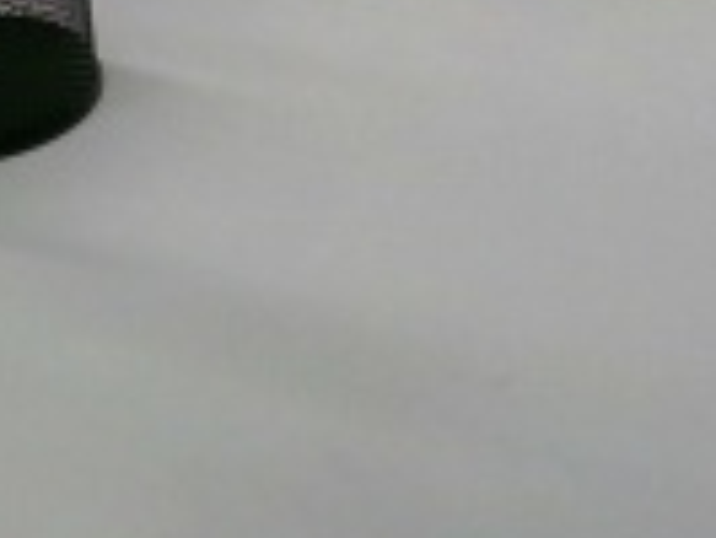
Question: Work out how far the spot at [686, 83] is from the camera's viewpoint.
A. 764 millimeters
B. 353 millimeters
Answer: B.

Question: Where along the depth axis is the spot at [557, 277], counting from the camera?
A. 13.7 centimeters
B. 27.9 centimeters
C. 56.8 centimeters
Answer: B.

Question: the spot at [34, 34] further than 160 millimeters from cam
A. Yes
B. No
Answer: A.

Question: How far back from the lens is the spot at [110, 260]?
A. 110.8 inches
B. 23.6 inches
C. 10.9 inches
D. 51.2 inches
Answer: C.

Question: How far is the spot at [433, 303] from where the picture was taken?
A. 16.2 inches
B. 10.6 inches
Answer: B.

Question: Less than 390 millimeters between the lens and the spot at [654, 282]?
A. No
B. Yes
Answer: B.

